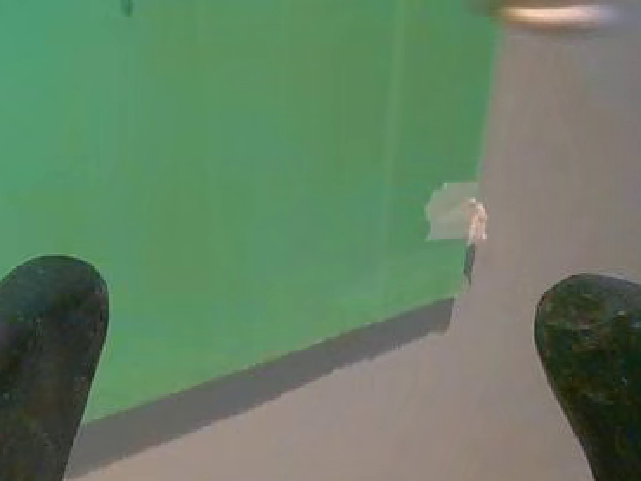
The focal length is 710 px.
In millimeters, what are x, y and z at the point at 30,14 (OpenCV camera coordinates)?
(-137, -107, 322)

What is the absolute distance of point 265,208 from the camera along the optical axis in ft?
1.457

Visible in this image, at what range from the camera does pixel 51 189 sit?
0.368m

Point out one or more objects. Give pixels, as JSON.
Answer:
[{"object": "grey wall", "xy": [484, 378]}]

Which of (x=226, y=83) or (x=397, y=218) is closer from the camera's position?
(x=226, y=83)

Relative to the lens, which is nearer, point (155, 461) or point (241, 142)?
point (241, 142)

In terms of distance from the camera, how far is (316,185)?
1.494 feet

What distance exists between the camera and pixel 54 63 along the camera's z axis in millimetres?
338

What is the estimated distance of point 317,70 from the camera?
413mm

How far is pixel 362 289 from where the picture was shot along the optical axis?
0.529 metres

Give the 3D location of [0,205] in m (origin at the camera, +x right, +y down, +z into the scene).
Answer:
(-0.169, -0.019, 0.359)

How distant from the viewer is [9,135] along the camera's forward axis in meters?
0.344

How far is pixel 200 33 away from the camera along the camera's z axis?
14.44 inches

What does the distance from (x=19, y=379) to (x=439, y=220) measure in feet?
1.562

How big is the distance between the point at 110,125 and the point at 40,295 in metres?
0.306

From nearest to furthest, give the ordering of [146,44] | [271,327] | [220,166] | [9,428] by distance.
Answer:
[9,428], [146,44], [220,166], [271,327]

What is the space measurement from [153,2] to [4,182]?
12.1 cm

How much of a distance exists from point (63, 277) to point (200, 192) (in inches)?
13.09
